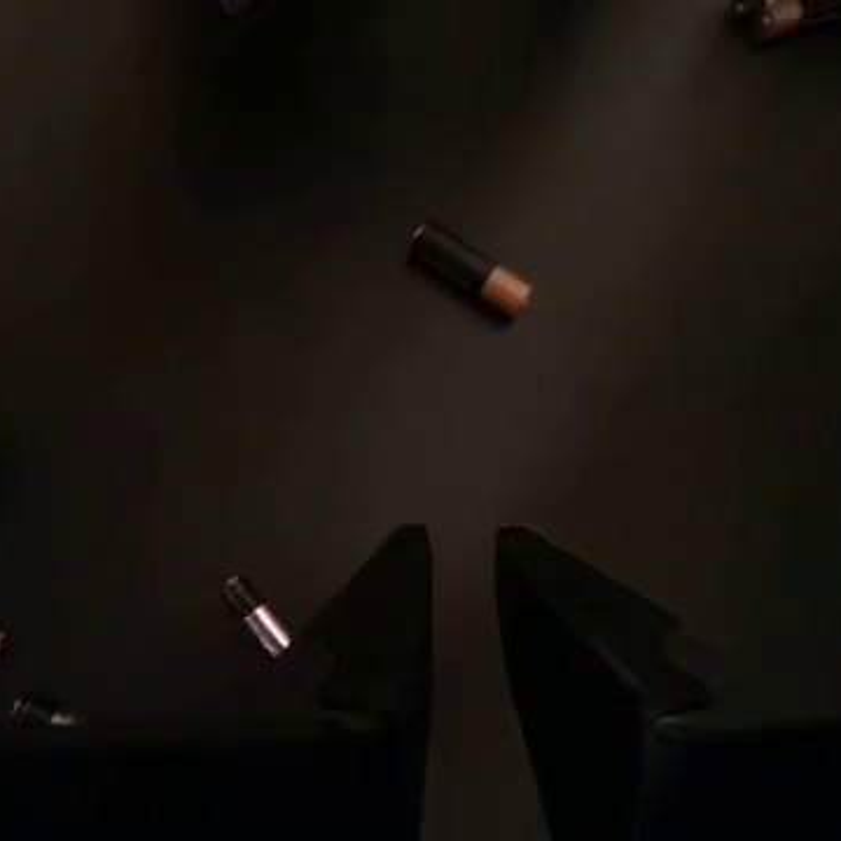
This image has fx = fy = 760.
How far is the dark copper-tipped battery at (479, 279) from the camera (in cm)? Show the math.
Actual span: about 5.1 cm
Opposite edges: (414, 237), (524, 308)
Span in the image = sqrt((524 - 414)^2 + (308 - 237)^2) = 131 px
Distance = focal length * actual span / span in the image = 760 * 5.1 / 131 = 29.6 cm
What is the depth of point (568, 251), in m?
0.31
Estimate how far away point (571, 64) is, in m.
0.34
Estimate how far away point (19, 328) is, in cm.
26.9
